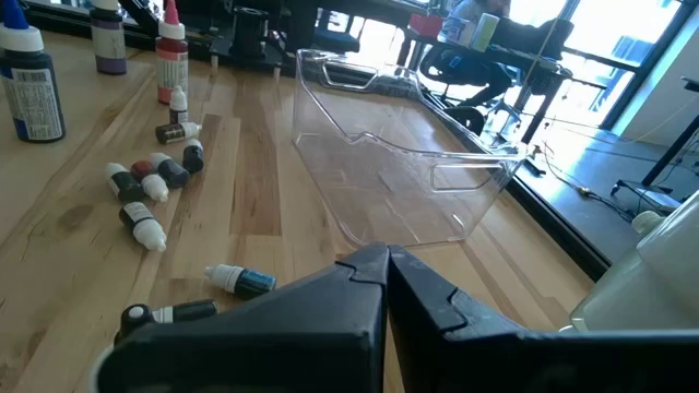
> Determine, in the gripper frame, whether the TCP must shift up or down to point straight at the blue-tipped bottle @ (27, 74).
up
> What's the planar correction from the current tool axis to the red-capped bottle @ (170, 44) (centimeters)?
23.0 cm left, 7.8 cm up
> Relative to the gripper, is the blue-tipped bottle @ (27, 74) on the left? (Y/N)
Y
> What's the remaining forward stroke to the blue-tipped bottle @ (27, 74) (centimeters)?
21.0 cm
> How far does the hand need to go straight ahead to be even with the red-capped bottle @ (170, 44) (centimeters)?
35.4 cm
